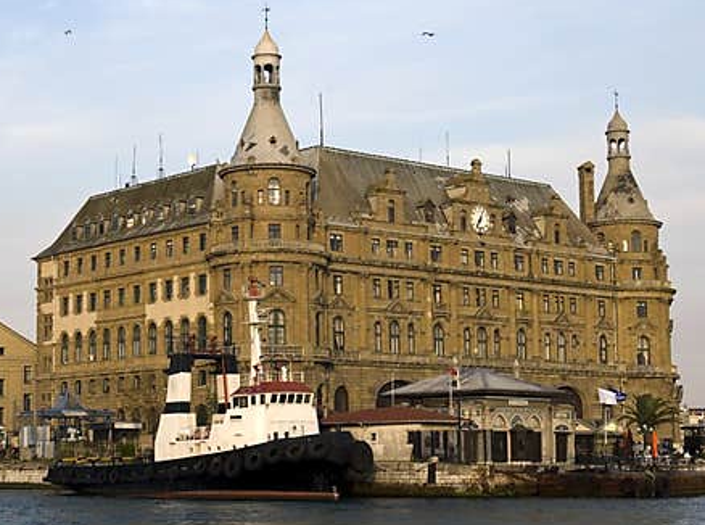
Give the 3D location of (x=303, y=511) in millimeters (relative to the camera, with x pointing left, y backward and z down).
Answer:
(2314, -62480, 11774)

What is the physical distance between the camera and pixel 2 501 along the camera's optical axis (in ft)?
255

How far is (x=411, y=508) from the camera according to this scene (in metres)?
67.4

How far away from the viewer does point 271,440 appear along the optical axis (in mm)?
72040

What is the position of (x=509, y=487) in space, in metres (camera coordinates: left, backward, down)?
(-9.31, -79.32, 13.38)

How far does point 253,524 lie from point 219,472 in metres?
17.8

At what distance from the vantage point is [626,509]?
221 ft

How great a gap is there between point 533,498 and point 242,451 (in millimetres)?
17901

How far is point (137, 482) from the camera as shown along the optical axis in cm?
7828

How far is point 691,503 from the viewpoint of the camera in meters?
74.3

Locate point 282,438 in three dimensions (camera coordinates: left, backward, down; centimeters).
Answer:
(380, -7196, 960)

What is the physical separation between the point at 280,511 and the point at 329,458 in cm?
810

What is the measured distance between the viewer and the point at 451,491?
78.4 meters

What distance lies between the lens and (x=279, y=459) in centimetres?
7027

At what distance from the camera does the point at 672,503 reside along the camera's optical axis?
74126mm
